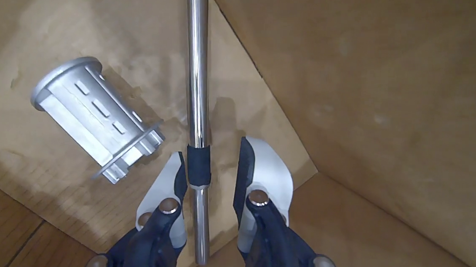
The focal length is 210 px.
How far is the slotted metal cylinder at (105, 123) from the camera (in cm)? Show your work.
True span ≈ 6.8 cm
Edges: (52, 69), (139, 159)
Apparent span = √((139 − 52)² + (159 − 69)²) = 125 px
Depth = focal length × true span ÷ apparent span = 210 × 6.8 ÷ 125 = 11.4 cm
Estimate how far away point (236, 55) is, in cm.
16.5
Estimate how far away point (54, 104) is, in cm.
11.5
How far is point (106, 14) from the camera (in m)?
0.139
